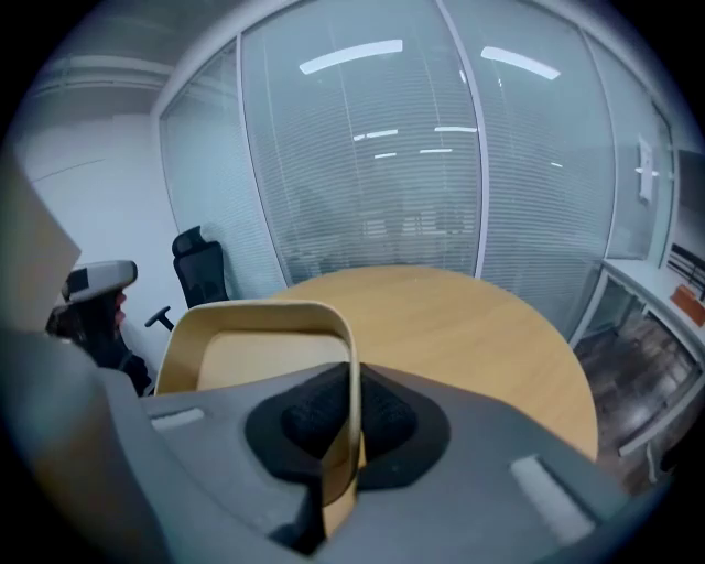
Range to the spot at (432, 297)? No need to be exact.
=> 50 centimetres
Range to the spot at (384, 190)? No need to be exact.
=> 67 centimetres
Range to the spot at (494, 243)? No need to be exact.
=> 65 centimetres
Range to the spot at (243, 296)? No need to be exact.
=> 123 centimetres
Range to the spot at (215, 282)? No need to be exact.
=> 101 centimetres
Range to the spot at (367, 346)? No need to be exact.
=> 37 centimetres
